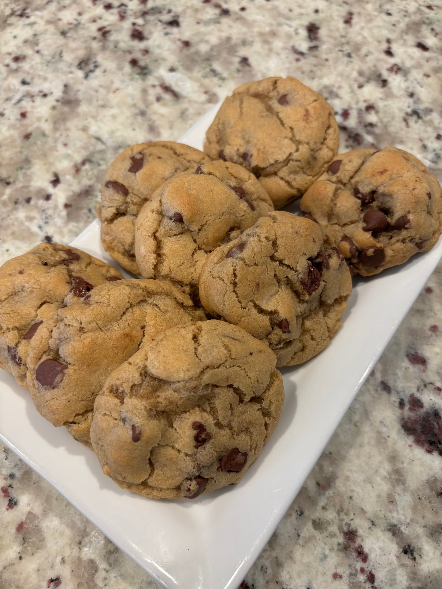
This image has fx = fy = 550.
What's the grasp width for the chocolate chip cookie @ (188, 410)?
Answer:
77 millimetres
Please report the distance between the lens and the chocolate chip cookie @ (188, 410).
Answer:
206 millimetres
